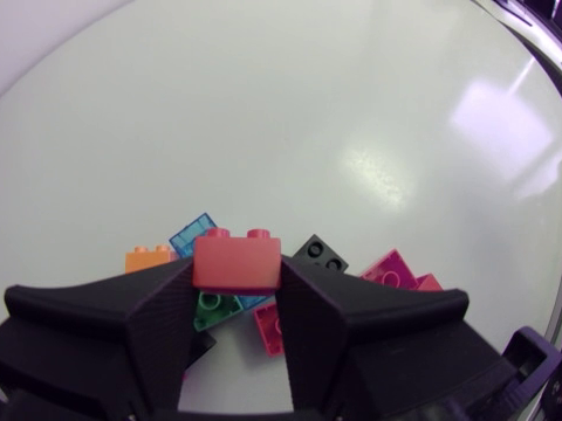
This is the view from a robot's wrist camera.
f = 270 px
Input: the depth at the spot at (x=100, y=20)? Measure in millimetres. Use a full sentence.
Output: In camera coordinates, the spot at (x=100, y=20) has a depth of 336 millimetres.
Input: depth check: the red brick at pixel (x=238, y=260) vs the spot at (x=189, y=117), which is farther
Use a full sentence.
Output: Between the red brick at pixel (x=238, y=260) and the spot at (x=189, y=117), the more distant from the lens is the spot at (x=189, y=117).
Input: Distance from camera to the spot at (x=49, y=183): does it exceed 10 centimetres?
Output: yep
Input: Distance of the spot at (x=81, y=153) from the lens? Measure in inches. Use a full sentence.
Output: The spot at (x=81, y=153) has a depth from the camera of 8.3 inches.
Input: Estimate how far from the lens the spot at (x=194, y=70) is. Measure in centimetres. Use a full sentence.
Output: The spot at (x=194, y=70) appears at a camera distance of 25.6 centimetres.
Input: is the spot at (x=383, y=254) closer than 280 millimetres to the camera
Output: yep
